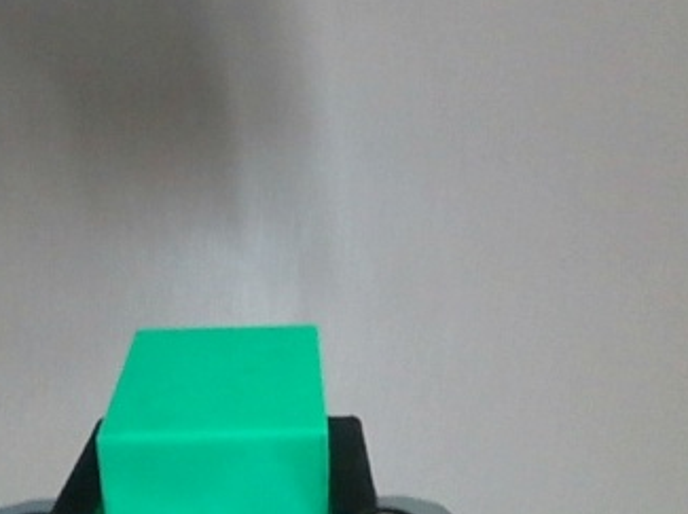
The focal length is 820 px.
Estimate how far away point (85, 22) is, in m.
0.266
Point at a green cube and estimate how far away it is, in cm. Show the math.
Pixel: (219, 468)
Opposite edges: (100, 476), (329, 471)
Size in pixels = √((329 - 100)² + (476 - 471)²) = 229 px
Real size ≈ 3.5 cm
Distance = focal length × real size / size in pixels = 820 × 3.5 / 229 = 12.5 cm
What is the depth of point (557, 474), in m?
0.298
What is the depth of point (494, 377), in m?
0.292
